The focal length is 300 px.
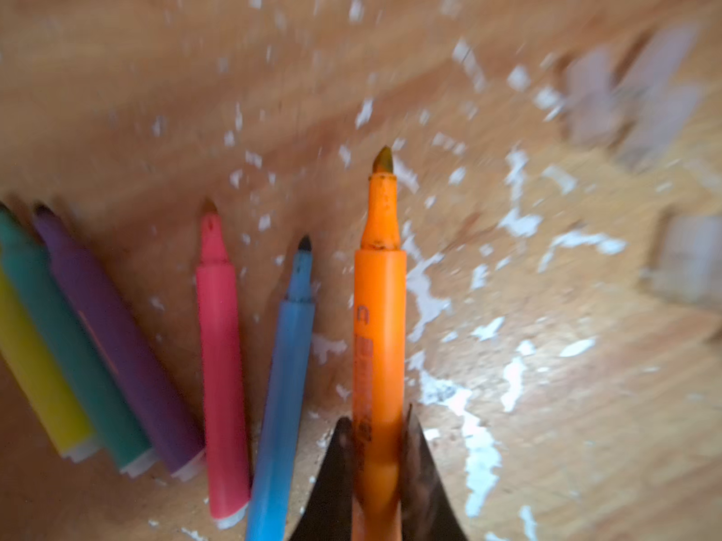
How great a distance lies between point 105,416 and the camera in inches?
4.97

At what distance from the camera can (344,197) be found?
137 mm

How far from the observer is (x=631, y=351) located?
0.134 metres

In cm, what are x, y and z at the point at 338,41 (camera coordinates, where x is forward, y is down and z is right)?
(13.7, -9.9, -1.0)

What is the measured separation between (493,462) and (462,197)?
0.111 m

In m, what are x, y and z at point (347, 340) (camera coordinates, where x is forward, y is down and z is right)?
(0.138, 0.029, -0.006)

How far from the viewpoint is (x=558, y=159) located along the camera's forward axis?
5.29 inches

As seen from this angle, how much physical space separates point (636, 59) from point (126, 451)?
270 mm

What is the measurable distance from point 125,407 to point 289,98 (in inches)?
5.52

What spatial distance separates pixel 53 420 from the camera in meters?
0.127

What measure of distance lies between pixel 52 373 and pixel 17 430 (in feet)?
0.129

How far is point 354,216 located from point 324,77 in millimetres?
61

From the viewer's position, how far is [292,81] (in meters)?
0.138

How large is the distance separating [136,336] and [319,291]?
0.078 meters

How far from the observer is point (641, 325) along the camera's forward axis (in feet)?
0.438

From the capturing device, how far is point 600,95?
0.436ft

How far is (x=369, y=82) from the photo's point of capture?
0.137 m

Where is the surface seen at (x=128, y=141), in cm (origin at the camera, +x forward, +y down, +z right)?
(14.0, -5.5, -10.5)
